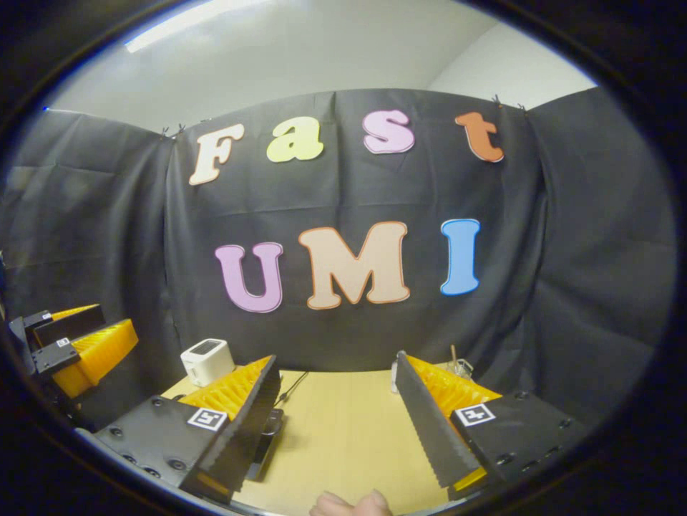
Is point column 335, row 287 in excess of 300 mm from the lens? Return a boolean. True
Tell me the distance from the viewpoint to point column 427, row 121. 715 mm.
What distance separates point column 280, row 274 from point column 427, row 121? 897 mm.
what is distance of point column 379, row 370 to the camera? 823 mm.
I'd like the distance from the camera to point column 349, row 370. 834 mm.
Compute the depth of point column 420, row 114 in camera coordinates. 715 mm.
